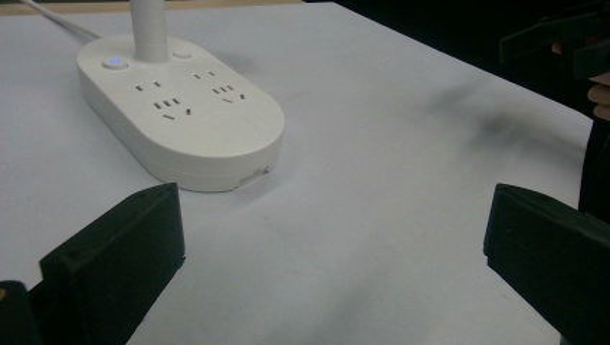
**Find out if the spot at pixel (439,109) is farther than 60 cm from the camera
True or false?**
false

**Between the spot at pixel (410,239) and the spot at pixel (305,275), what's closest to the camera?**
the spot at pixel (305,275)

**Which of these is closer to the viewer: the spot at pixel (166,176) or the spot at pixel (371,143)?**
the spot at pixel (166,176)

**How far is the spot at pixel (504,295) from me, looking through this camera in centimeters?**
18.7 cm

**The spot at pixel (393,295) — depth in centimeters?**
17.1 cm

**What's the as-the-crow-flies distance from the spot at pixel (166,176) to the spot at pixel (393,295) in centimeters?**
14.9 cm

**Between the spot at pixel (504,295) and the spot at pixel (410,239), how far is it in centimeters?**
6.2 cm

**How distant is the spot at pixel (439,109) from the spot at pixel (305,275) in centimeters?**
27.8 cm

